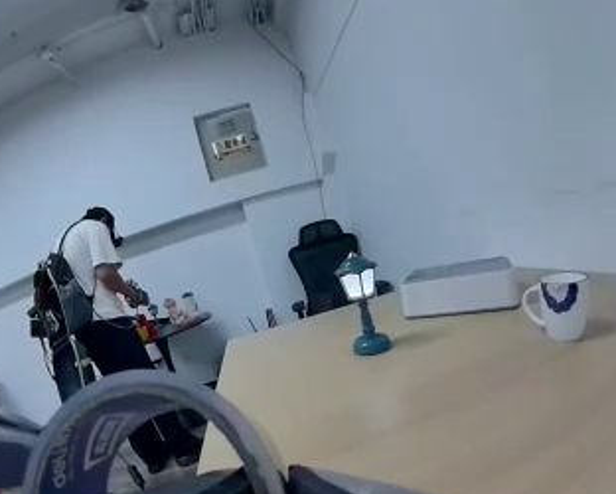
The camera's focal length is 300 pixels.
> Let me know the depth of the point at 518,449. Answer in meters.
Approximately 0.21 m.
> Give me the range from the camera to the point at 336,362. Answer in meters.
0.54 m from the camera.
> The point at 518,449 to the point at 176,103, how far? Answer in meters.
2.75 m or so.
